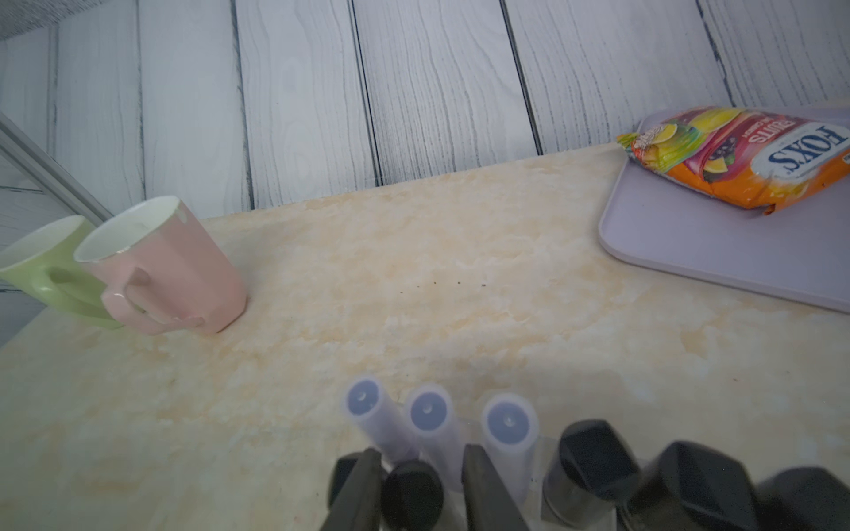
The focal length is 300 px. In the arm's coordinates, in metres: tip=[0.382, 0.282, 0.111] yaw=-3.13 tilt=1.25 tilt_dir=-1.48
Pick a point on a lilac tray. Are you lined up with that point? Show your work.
Lilac tray: pixel (668, 229)
Where the gripper would land if lowered vertically: (463, 513)
Error right in the picture: about 0.187 m
Error up in the picture: about 0.175 m
Picture right, in the arm's axes = (cos(yaw), sin(yaw)) = (cos(-3.13), sin(-3.13)) = (-1.000, -0.012)
Picture up, in the arm's axes = (-sin(yaw), cos(yaw)) = (0.012, -1.000)
Move = error right * picture right + error up * picture up = 0.187 * (-1.000, -0.012) + 0.175 * (0.012, -1.000) = (-0.185, -0.177) m
New position = tip + move = (0.382, 0.282) + (-0.185, -0.177) = (0.197, 0.105) m
Distance to move = sqrt((-0.185)^2 + (-0.177)^2) = 0.256 m
Lined up (within 0.02 m)? 0.256 >= 0.02, so no
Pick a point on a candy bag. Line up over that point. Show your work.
Candy bag: pixel (759, 159)
Where the gripper would land if lowered vertically: (463, 513)
Error right in the picture: about 0.257 m
Error up in the picture: about 0.203 m
Picture right, in the arm's axes = (cos(yaw), sin(yaw)) = (cos(-3.13), sin(-3.13)) = (-1.000, -0.012)
Picture up, in the arm's axes = (-sin(yaw), cos(yaw)) = (0.012, -1.000)
Move = error right * picture right + error up * picture up = 0.257 * (-1.000, -0.012) + 0.203 * (0.012, -1.000) = (-0.255, -0.206) m
New position = tip + move = (0.382, 0.282) + (-0.255, -0.206) = (0.127, 0.076) m
Distance to move = sqrt((-0.255)^2 + (-0.206)^2) = 0.328 m
Lined up already (within 0.02 m)? 0.328 >= 0.02, so no
